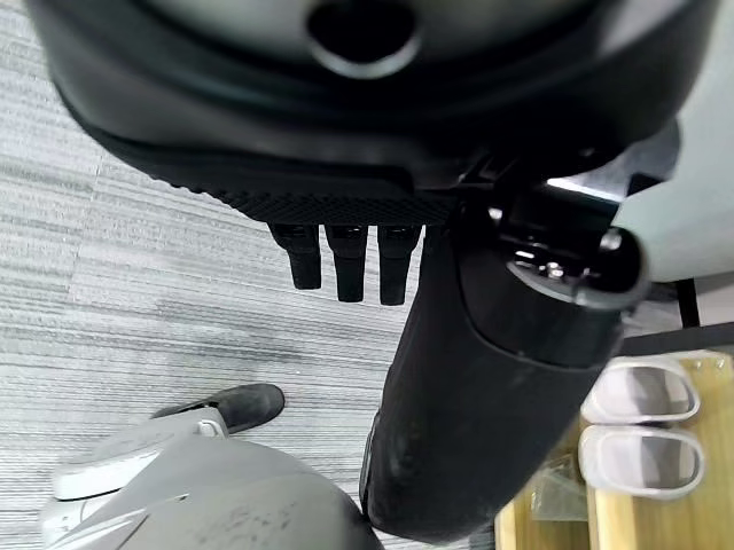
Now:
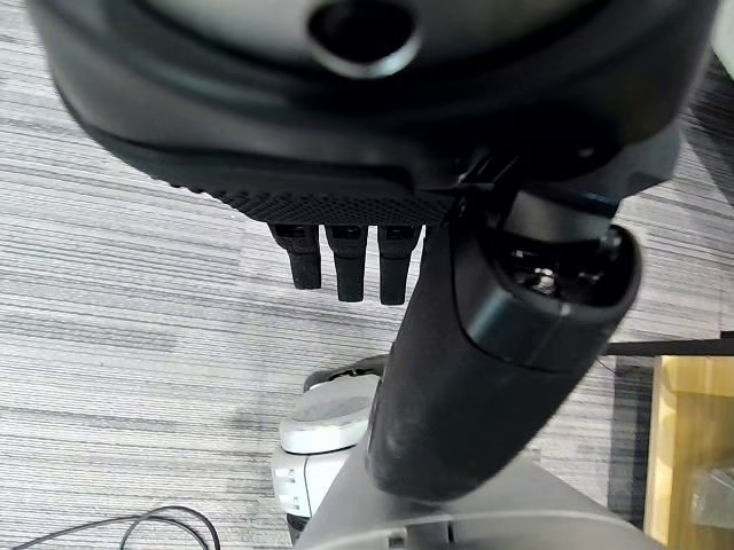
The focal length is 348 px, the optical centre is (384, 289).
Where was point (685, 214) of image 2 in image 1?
hidden
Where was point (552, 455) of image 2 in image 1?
hidden
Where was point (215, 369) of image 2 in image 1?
[28, 411]
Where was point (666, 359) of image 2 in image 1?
hidden
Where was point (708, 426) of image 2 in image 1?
hidden
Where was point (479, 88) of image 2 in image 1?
on the gripper
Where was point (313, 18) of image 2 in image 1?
on the gripper
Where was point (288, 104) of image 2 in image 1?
on the gripper
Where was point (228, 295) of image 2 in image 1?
[51, 325]
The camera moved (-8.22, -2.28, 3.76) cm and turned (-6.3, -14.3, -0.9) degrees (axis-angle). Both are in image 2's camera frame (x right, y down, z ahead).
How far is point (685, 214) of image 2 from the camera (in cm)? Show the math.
In image 1: hidden, so can't triangulate
Estimated depth ≈ 67.2 cm
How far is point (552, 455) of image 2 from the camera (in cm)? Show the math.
In image 1: hidden, so can't triangulate
Estimated depth ≈ 58.7 cm
